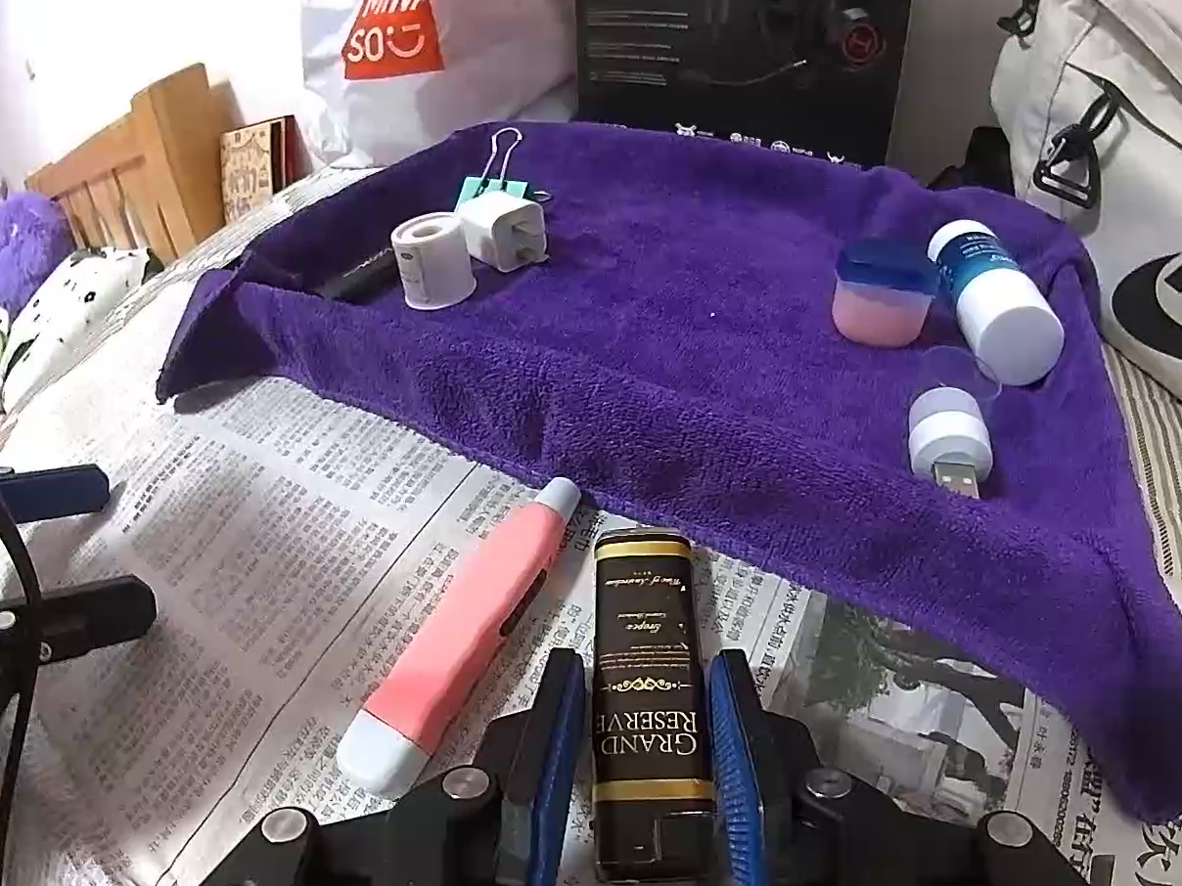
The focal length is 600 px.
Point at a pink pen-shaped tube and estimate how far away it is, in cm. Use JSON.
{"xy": [464, 635], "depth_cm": 12.3}
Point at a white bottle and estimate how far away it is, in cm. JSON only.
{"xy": [997, 302], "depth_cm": 17.0}
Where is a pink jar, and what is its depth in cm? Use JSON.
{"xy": [885, 307], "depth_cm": 18.6}
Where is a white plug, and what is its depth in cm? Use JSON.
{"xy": [503, 229], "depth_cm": 21.8}
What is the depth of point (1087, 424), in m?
0.137
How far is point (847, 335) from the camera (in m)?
0.200
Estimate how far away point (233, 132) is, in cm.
55.4
